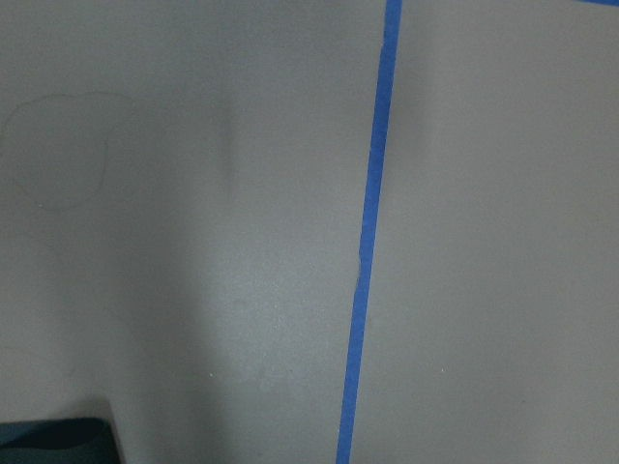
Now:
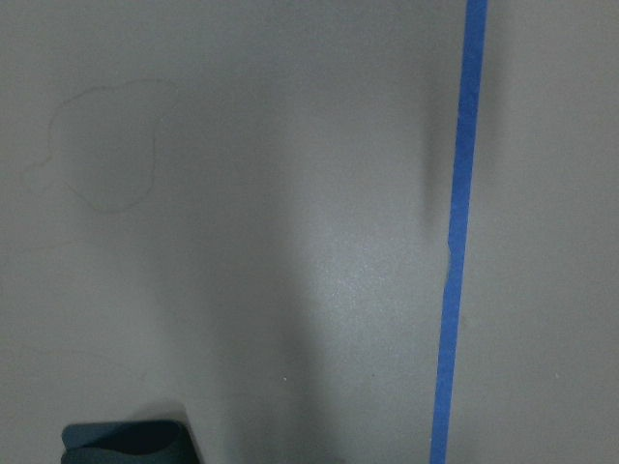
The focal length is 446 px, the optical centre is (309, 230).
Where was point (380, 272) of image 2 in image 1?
[302, 276]
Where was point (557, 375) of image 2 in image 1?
[443, 370]
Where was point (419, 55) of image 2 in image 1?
[341, 98]
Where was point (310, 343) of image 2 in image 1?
[237, 340]
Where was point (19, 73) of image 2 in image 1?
out of view
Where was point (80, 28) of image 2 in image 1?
[47, 41]
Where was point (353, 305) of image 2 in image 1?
[277, 306]
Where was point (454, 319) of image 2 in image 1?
[361, 319]
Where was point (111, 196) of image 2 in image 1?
[58, 195]
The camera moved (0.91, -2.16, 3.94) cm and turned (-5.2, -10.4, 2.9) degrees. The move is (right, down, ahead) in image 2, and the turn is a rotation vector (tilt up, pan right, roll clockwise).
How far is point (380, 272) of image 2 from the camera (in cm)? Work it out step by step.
In image 1: (302, 276)
Lens distortion: small
With the camera's turn undone = (302, 276) rotated by (5.2, 10.4, -2.9) degrees = (385, 234)
Parallax in y = 234 - 272 = -38 px
Pixels from centre = 234 - 230 = 4 px
Depth = (focal length · move down - pixels from centre · move ahead) / parallax = (446 · (-2.16) - 4 · 3.94) / (-38) = (-963.36 - 15.76) / (-38) = -979.12 / (-38) = 25.8 cm
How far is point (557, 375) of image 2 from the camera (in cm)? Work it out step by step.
In image 1: (443, 370)
Lens distortion: small
With the camera's turn undone = (443, 370) rotated by (5.2, 10.4, -2.9) degrees = (539, 326)
Parallax in y = 326 - 375 = -49 px
Pixels from centre = 326 - 230 = 96 px
Depth = (focal length · move down - pixels from centre · move ahead) / parallax = (446 · (-2.16) - 96 · 3.94) / (-49) = (-963.36 - 378.24) / (-49) = -1341.6 / (-49) = 27.4 cm
